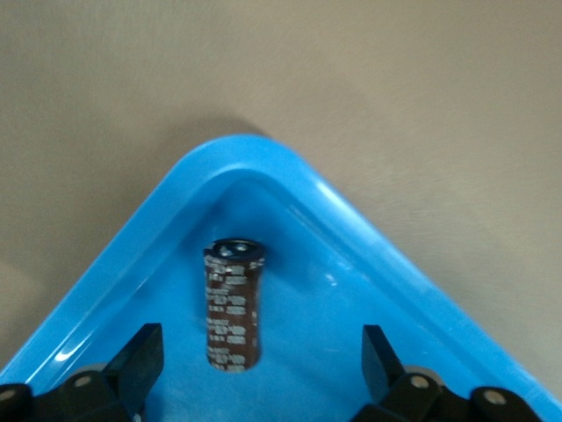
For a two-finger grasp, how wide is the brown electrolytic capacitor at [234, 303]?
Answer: Somewhere near 2.3 cm.
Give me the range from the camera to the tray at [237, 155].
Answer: Its depth is about 13.7 cm.
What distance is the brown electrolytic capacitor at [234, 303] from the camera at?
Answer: It's 15.8 cm away.
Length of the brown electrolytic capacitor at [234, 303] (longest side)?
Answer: 6.6 cm, roughly.
